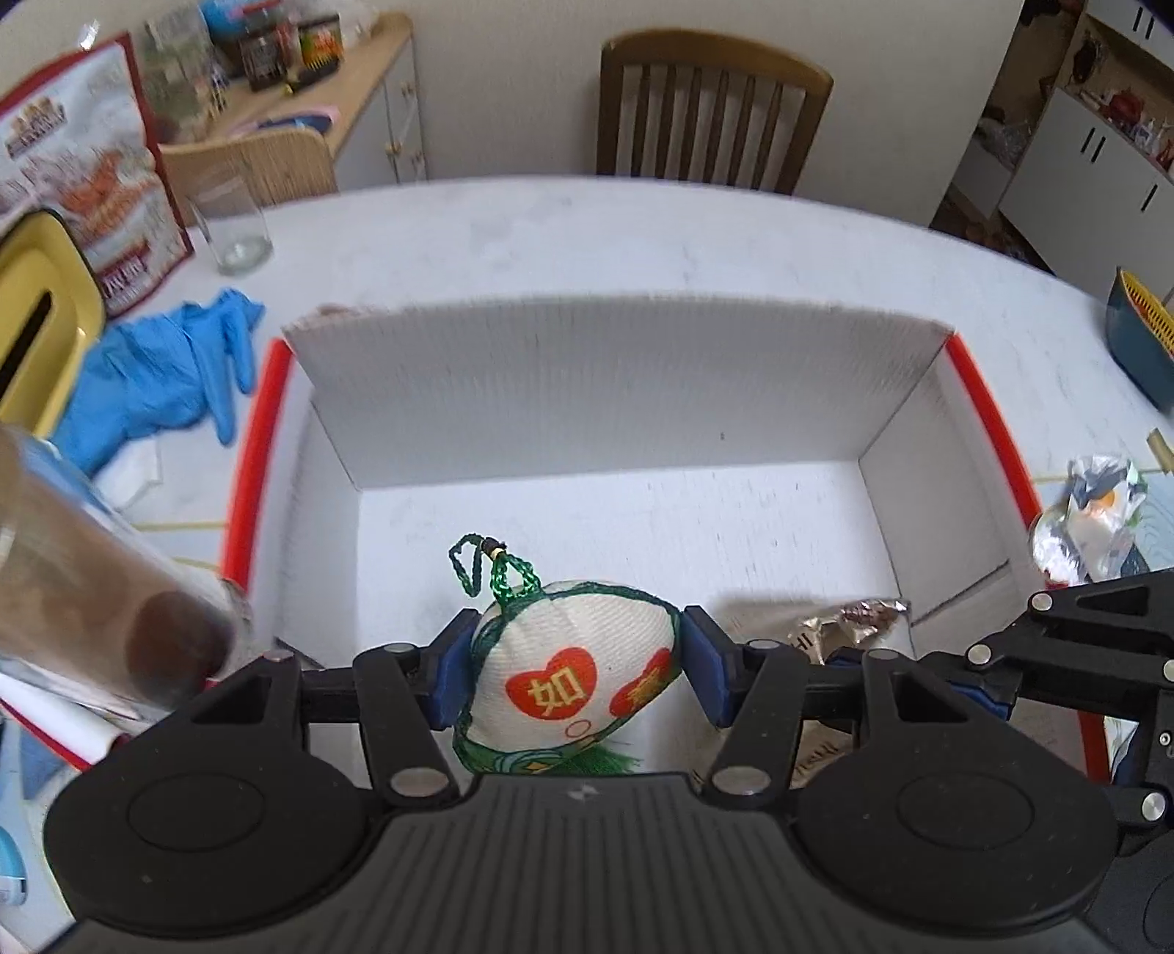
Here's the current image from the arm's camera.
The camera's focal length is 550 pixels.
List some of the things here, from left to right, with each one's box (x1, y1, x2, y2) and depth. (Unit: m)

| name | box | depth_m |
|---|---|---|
| blue rubber glove | [51, 290, 264, 476] | 0.249 |
| wooden chair | [160, 128, 339, 226] | 0.372 |
| clear drinking glass | [189, 166, 273, 275] | 0.306 |
| white cardboard box | [224, 298, 1042, 771] | 0.282 |
| white cabinet | [335, 41, 426, 192] | 0.598 |
| wooden chair | [597, 29, 833, 194] | 0.728 |

